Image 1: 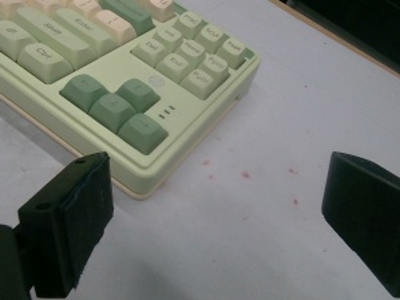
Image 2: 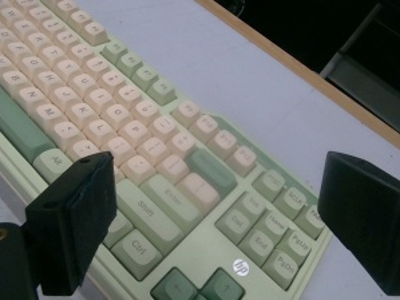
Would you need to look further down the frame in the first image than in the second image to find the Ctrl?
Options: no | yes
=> no
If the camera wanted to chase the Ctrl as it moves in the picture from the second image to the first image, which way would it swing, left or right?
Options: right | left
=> left
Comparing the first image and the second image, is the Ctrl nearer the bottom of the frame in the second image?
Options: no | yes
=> yes
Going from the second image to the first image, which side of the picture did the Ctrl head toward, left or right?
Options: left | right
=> left
